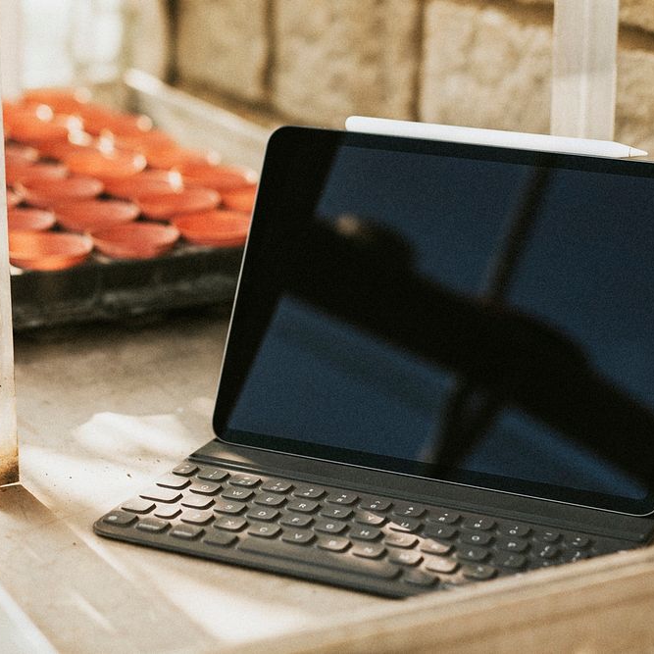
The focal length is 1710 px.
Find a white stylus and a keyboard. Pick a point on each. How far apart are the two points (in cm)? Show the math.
White stylus: at (489, 136), depth ~ 91.3 cm
Keyboard: at (336, 531), depth ~ 83.3 cm
Difference in the image plane ~ 21.6 cm
Depth difference = 91.3 - 83.3 = 8.0 cm
Distance = sqrt(difference in the image plane**2 + depth difference**2) = sqrt(21.6**2 + 8.0**2) = 23.0 cm
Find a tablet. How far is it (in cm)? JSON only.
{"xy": [468, 316], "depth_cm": 89.8}
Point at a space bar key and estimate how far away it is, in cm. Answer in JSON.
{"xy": [320, 558], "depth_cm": 81.3}
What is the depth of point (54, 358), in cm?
107.5
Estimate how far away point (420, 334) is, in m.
0.906
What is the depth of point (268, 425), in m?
0.916
